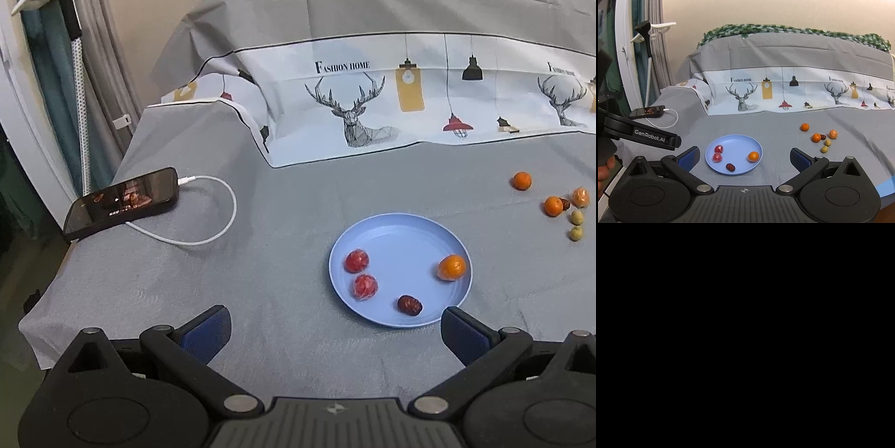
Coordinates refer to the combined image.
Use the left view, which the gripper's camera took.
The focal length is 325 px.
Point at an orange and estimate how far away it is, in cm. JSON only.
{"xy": [451, 267], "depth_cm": 41.8}
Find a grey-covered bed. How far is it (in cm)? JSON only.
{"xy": [303, 210], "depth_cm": 56.0}
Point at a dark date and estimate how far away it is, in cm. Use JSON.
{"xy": [408, 304], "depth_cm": 40.1}
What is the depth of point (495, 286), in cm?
42.3
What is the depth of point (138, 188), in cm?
34.9
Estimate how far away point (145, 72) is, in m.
0.838
